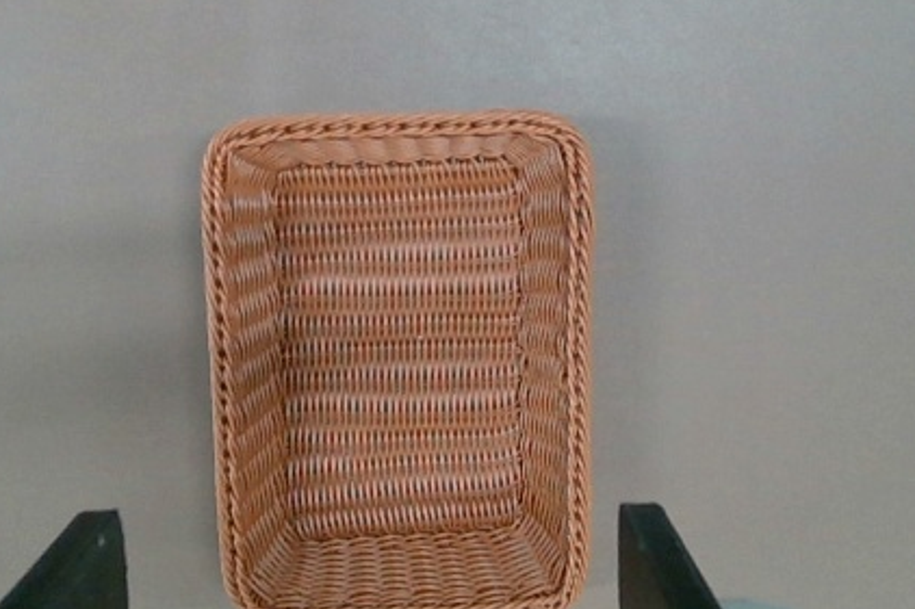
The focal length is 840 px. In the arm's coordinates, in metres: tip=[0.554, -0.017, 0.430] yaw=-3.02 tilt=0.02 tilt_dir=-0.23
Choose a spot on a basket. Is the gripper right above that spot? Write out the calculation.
Basket: pixel (402, 256)
Going straight down, the gripper lands at: (418, 237)
Gap right in the image ≈ -0.012 m
Gap up in the image ≈ -0.014 m
Image right, in the arm's axes = (cos(yaw), sin(yaw)) = (cos(-3.02), sin(-3.02)) = (-0.993, -0.121)
Image up, in the arm's axes = (-sin(yaw), cos(yaw)) = (0.121, -0.993)
Move = gap right × image right + gap up × image up = -0.012 × (-0.993, -0.121) + (-0.014) × (0.121, -0.993) = (0.010, 0.015) m
New position = tip + move = (0.554, -0.017) + (0.010, 0.015) = (0.564, -0.002) m
Length of the move = √(0.010² + 0.015²) = 0.018 m
Lined up (within 0.02 m)? 0.018 < 0.02, so yes
